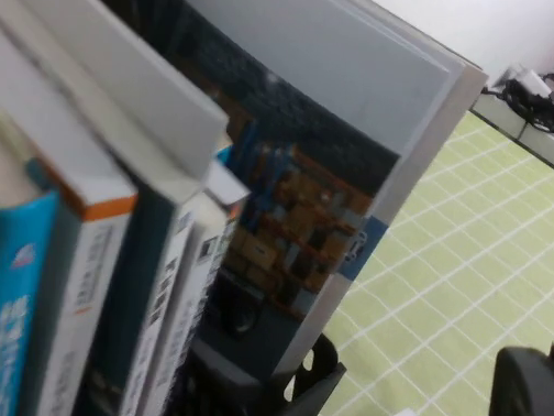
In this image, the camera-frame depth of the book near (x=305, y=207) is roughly 38 centimeters.
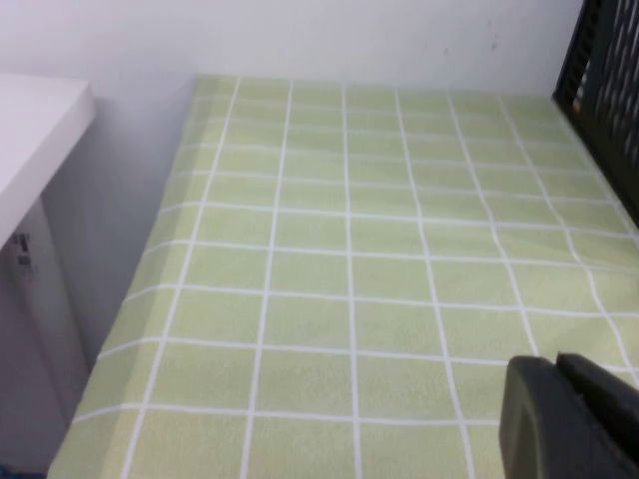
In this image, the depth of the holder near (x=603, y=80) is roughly 51 centimeters.
